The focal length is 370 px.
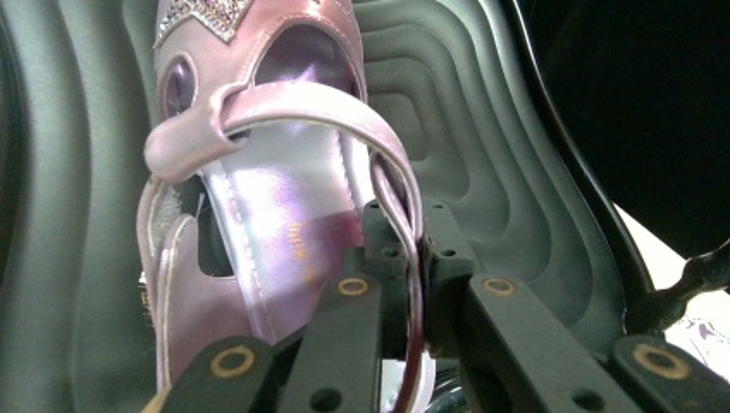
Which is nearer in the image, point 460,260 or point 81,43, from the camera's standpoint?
point 460,260

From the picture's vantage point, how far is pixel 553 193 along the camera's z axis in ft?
0.682

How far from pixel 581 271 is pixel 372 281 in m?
0.164

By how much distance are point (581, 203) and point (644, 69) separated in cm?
68.3

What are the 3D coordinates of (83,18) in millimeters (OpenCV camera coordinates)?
(-112, -75, 148)

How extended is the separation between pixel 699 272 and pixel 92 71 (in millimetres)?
267

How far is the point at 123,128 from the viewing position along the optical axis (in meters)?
0.147

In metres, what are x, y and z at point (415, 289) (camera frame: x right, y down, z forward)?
(0.012, 0.019, 0.086)

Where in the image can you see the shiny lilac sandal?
(257, 198)

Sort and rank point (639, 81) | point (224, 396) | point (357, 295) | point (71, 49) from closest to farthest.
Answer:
point (224, 396), point (357, 295), point (71, 49), point (639, 81)

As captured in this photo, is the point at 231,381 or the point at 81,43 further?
the point at 81,43

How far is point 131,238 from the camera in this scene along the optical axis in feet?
0.460

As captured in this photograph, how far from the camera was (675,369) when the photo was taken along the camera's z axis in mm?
55

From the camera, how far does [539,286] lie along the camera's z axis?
0.185 metres

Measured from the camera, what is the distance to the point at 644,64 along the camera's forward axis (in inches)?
27.22

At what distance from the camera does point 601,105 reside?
78.4 centimetres

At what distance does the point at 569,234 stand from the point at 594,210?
2.1 centimetres

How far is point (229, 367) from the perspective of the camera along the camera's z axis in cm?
5.6
